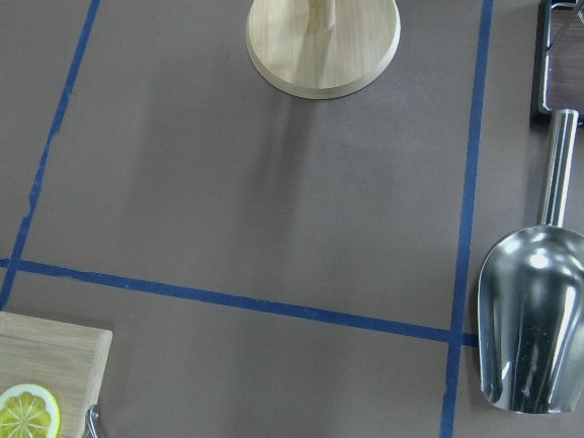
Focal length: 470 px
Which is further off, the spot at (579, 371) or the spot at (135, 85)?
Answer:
the spot at (135, 85)
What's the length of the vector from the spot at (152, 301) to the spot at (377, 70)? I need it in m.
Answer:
approx. 0.300 m
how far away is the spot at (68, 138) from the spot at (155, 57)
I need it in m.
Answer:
approx. 0.119 m
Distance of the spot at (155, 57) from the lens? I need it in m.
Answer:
approx. 0.478 m
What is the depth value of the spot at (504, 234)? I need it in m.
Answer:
approx. 0.406 m
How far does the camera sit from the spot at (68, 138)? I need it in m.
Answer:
approx. 0.464 m
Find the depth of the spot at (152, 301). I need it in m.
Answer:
approx. 0.418 m
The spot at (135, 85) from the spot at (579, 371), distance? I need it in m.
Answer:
approx. 0.468 m
